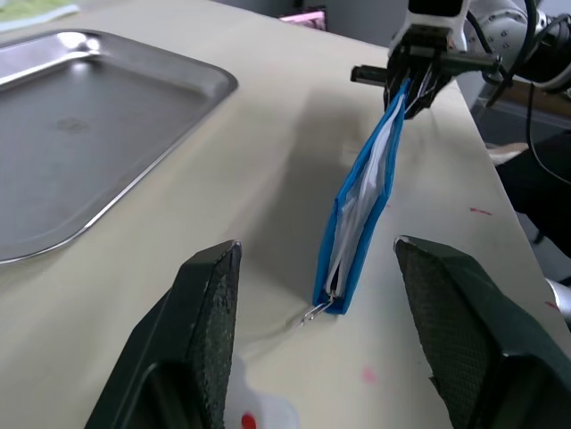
1. Estimate how far from the lens point [67, 227] is. Use a full sentence.
The camera sees point [67, 227] at a depth of 20.4 centimeters.
2. Could you check which is nearer to the camera, point [14, 63] or point [268, 174]? Use a full sentence.
Between point [14, 63] and point [268, 174], the one that comes first in depth is point [268, 174].
3. Compared with point [181, 298], is point [177, 136] closer to the camera? Answer yes or no.
no
4. point [285, 382] further than 34 centimeters from cam
Answer yes or no.
no
5. Let me know the depth of point [195, 223]. Use a full sentence.
Point [195, 223] is at a depth of 23.3 centimeters.
6. Estimate how far point [195, 223] lies from point [67, 227] in the physical scene. Use a full sentence.
The distance from point [67, 227] to point [195, 223] is 7.4 centimeters.
